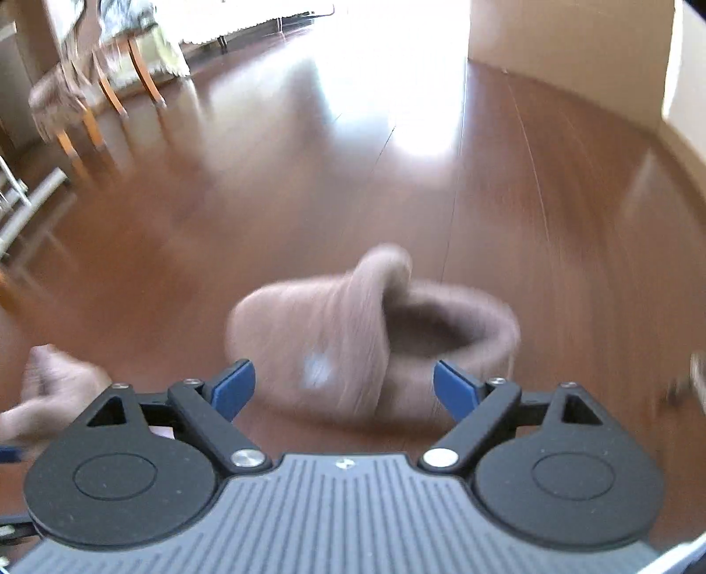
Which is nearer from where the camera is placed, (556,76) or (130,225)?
(130,225)

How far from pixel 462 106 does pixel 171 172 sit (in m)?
0.717

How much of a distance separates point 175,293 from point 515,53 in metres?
1.287

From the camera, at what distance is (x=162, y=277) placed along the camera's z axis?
428 mm

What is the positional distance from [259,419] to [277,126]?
0.643 meters

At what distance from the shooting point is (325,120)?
2.214ft

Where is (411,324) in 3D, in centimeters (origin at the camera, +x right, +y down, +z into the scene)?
(6.0, 3.4, 25.9)

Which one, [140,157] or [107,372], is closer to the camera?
[107,372]

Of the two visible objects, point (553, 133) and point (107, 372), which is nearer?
point (107, 372)

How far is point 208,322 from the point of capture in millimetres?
369

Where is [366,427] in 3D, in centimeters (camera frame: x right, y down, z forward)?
(2.5, 13.1, 27.4)

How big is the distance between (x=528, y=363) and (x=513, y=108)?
717 millimetres

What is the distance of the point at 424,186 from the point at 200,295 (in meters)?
0.367

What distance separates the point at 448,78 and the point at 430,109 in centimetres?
30.7

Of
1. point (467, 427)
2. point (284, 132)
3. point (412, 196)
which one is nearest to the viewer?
point (467, 427)

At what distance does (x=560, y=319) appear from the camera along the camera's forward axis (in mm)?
313

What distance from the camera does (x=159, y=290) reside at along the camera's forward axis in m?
0.411

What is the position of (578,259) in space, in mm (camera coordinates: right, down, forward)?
(335, -33, 361)

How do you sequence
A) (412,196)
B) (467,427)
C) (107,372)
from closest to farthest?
(467,427)
(107,372)
(412,196)

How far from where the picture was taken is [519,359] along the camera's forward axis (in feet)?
0.967

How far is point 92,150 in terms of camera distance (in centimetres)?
95.5

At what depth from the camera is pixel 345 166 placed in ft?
1.764

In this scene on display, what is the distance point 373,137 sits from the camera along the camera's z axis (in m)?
0.598
